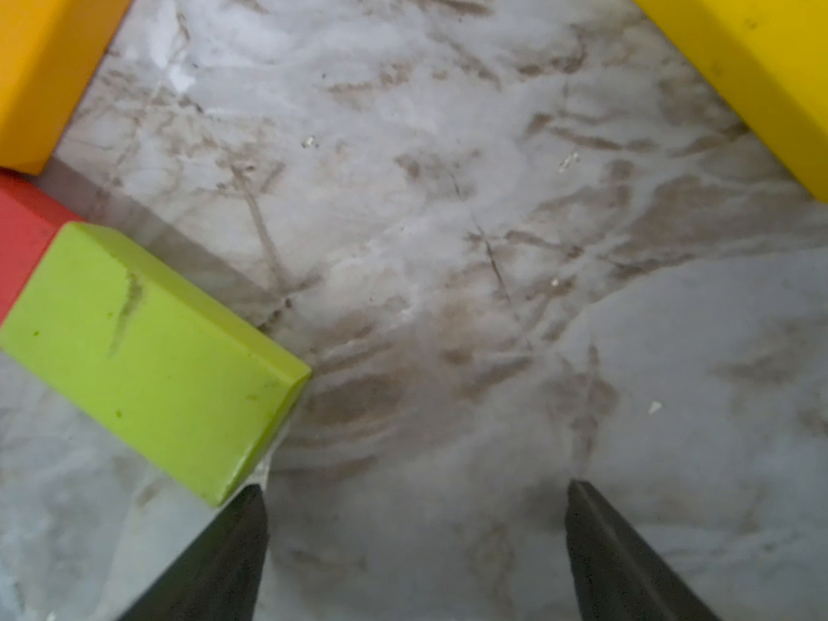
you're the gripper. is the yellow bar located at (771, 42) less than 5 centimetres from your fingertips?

No

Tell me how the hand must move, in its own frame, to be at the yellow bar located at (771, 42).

7.3 centimetres to the right; 9.0 centimetres up; 3.4 centimetres forward

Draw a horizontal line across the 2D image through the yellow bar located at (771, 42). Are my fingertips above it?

No

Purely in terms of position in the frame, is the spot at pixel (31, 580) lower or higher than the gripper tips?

Lower

